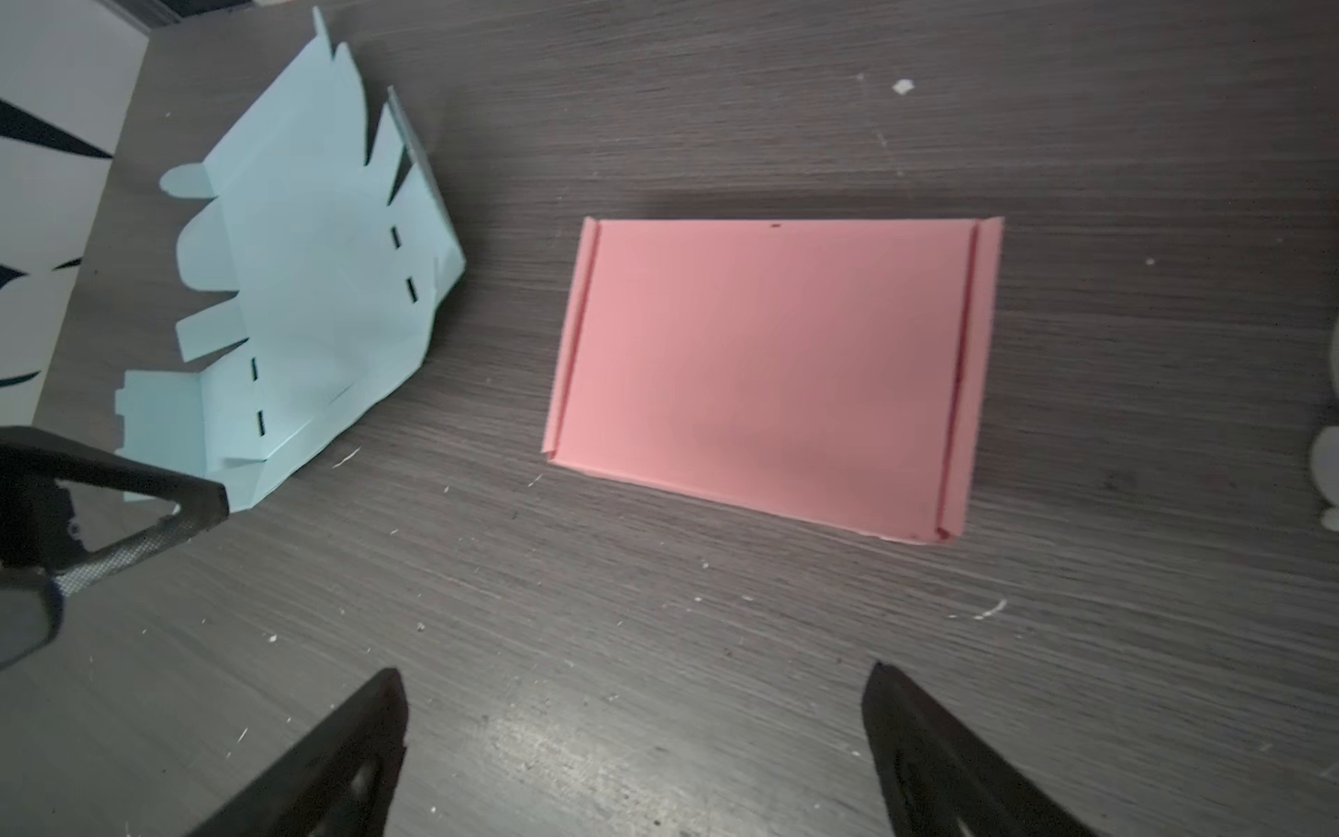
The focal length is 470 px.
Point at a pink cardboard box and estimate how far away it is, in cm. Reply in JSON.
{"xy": [774, 353], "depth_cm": 17.3}
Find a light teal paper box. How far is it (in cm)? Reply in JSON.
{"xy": [337, 254], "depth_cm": 34.5}
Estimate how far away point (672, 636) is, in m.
0.213
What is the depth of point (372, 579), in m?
0.284
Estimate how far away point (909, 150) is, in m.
0.210
